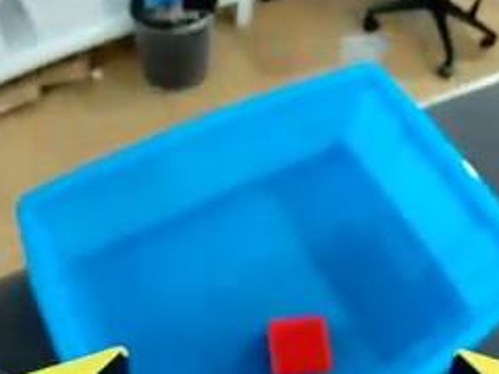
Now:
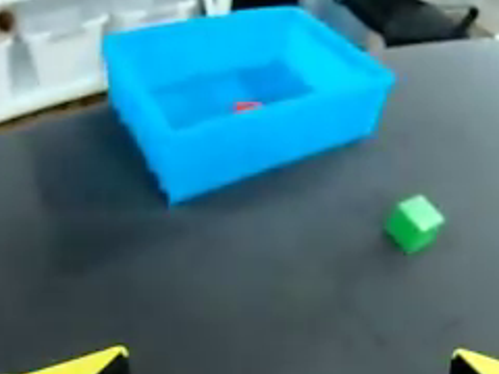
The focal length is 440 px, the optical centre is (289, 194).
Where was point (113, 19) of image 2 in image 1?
out of view
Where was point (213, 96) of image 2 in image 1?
[232, 239]
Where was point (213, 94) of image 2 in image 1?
[232, 235]
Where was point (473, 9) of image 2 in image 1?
out of view
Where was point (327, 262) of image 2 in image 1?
out of view
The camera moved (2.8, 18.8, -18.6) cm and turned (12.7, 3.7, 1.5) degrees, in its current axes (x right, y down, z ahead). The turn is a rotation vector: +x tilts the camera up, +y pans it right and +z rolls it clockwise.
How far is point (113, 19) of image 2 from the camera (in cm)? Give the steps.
In image 1: out of view, so can't triangulate
Depth by eye ≈ 134.9 cm
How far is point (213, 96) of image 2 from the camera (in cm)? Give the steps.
In image 1: (232, 239)
Lens distortion: small
Corrected for the turn = (232, 239) rotated by (-12.7, -3.7, -1.5) degrees = (202, 345)
Shift in y = 345 − 96 = 249 px
Pixels from centre = 345 − 194 = 151 px
Depth = (focal length × move down − pixels from centre × move ahead) ÷ shift = (440 × 18.8 − 151 × (-18.6)) ÷ 249 = (8272 − (-2808.6)) ÷ 249 = 11080.6 ÷ 249 = 44.5 cm
